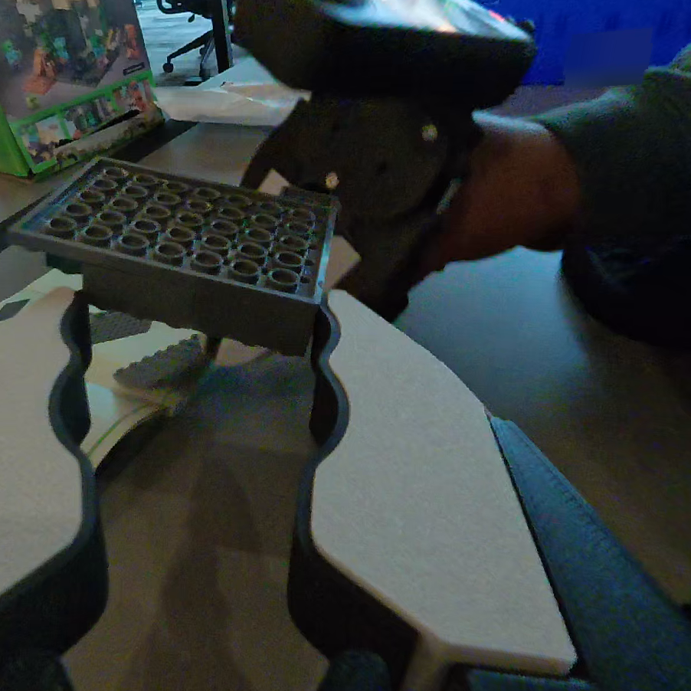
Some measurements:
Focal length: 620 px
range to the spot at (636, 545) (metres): 0.254
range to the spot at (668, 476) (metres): 0.279
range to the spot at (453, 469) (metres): 0.088
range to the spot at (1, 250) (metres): 0.457
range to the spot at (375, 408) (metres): 0.097
